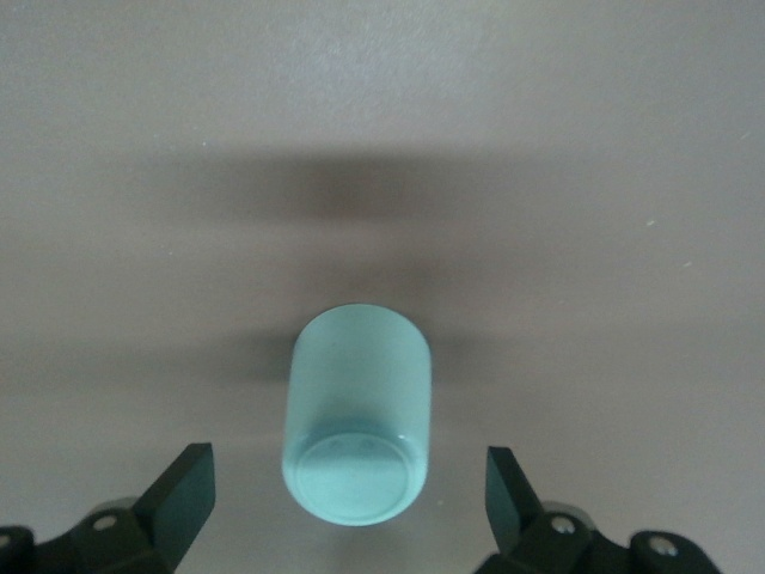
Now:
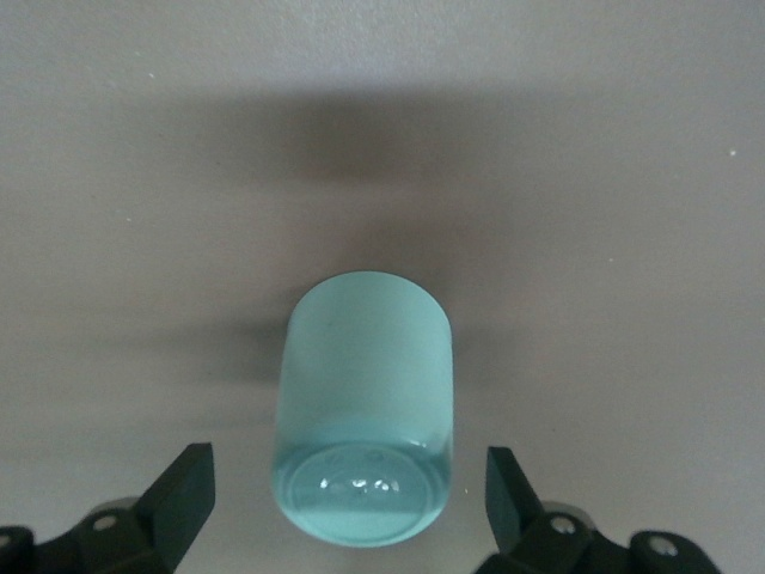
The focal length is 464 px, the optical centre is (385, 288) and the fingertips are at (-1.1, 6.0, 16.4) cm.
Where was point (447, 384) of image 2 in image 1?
[427, 395]
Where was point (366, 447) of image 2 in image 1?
[360, 437]
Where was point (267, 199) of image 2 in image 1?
[279, 241]
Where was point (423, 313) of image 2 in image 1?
[410, 338]
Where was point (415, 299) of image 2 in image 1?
[403, 327]
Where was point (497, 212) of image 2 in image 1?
[476, 255]
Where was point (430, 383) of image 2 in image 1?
[413, 392]
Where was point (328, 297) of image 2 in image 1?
[330, 324]
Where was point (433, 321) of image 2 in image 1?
[418, 343]
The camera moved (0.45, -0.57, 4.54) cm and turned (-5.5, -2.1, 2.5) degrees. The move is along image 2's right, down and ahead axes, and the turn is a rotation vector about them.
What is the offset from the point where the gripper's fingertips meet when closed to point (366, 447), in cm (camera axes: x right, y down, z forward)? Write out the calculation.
In image 1: (360, 437)
Lens distortion: small
Corrected for the turn = (360, 437) rotated by (5.5, 2.1, -2.5) degrees = (383, 390)
Shift in y = 390 − 447 = -57 px
Pixels from centre = 390 − 288 = 102 px
Depth = (focal length × move down − pixels from centre × move ahead) / shift = (464 × (-0.57) − 102 × 4.54) / (-57) = (-264.48 − 463.08) / (-57) = -727.56 / (-57) = 12.8 cm
Right of the camera = (x − centre x) × depth / focal length = (366 − 385) × 12.8 / 464 = -0.5 cm
Down from the camera = (y − centre y) × depth / focal length = (447 − 288) × 12.8 / 464 = 4.4 cm
Offset = (right, down, depth) − fingertips = (-0.5, 4.4, 12.8) − (-1.1, 6.0, 16.4) = (0.6, -1.6, -3.6) cm
Between the fingers? no
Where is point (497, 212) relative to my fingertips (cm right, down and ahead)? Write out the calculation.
In image 1: (476, 255)
Lens distortion: small
Corrected for the turn = (476, 255) rotated by (5.5, 2.1, -2.5) degrees = (492, 205)
Shift in y = 205 − 212 = -7 px, too small to triangulate
Depth ≈ 18.5 cm
Right of the camera = (x − centre x) × depth / focal length = (497 − 385) × 18.5 / 464 = 4.5 cm
Down from the camera = (y − centre y) × depth / focal length = (212 − 288) × 18.5 / 464 = -3.0 cm
Offset = (right, down, depth) − fingertips = (4.5, -3.0, 18.5) − (-1.1, 6.0, 16.4) = (5.6, -9.0, 2.1) cm
Between the fingers? no
